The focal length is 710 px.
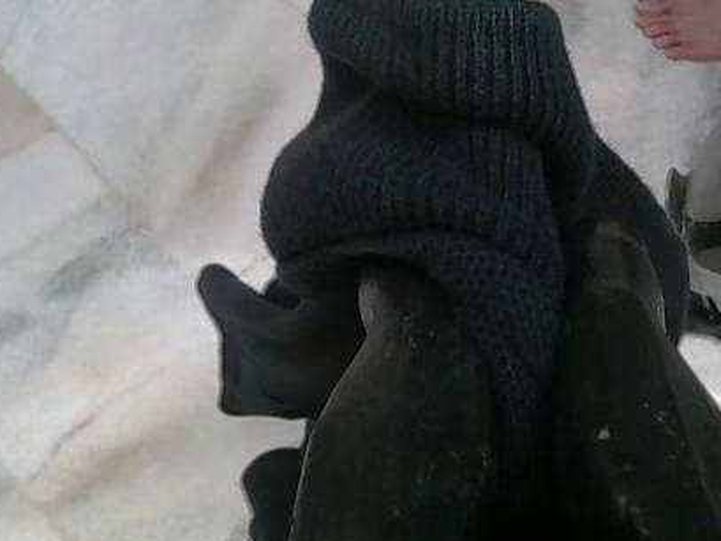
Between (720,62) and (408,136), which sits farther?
(720,62)

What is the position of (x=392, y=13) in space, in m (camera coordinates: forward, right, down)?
(0.078, 0.004, -0.029)

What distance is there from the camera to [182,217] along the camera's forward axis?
0.854 m

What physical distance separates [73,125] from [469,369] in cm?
93.1

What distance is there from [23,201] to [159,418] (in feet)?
1.033

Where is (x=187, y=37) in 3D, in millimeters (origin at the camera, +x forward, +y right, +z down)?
(912, -219, -297)

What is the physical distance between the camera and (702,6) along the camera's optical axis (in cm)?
81.2

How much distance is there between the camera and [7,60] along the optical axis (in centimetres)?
93.5

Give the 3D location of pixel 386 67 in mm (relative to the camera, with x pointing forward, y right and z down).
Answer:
(79, 3, -23)

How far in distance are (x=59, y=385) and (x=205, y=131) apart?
1.090ft

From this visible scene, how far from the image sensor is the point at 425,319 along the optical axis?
69 millimetres

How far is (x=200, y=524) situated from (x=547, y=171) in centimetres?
77.0

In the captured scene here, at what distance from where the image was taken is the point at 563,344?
0.068 metres

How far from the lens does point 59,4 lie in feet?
3.101

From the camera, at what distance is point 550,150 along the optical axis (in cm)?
7.7

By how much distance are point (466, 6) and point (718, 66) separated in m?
0.907

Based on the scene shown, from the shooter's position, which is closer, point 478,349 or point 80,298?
point 478,349

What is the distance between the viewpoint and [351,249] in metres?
0.083

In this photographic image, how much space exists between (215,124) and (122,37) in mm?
180

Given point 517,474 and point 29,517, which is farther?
point 29,517

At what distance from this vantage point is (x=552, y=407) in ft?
0.211
